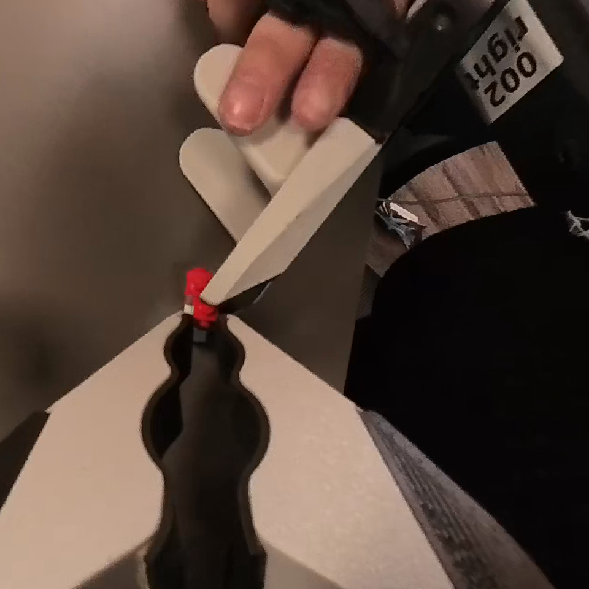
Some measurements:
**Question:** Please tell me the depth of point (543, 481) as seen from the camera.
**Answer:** 8.5in.

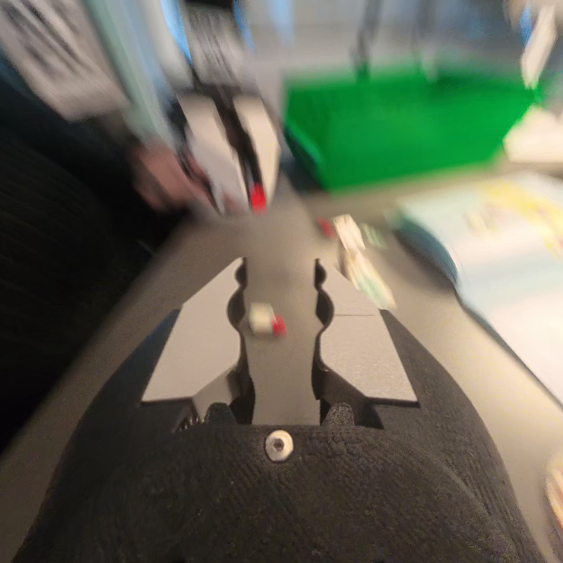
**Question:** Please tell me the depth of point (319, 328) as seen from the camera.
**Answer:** 7.4in.

